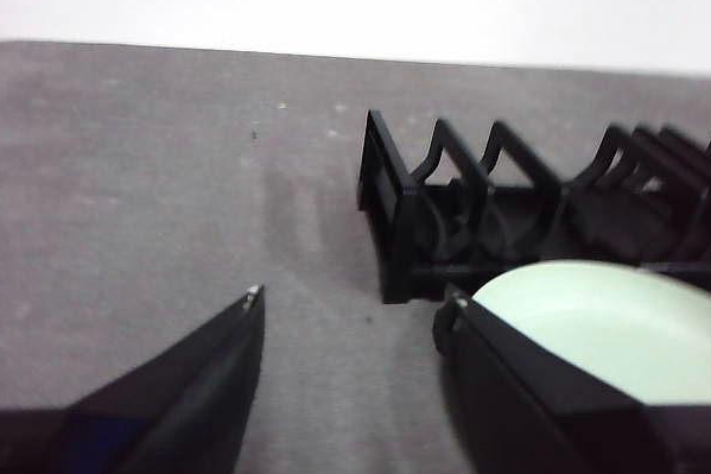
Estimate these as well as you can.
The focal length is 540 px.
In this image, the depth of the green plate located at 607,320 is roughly 32.8 centimetres.
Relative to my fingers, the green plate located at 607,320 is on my right.
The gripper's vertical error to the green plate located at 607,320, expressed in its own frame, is 11.4 centimetres down.
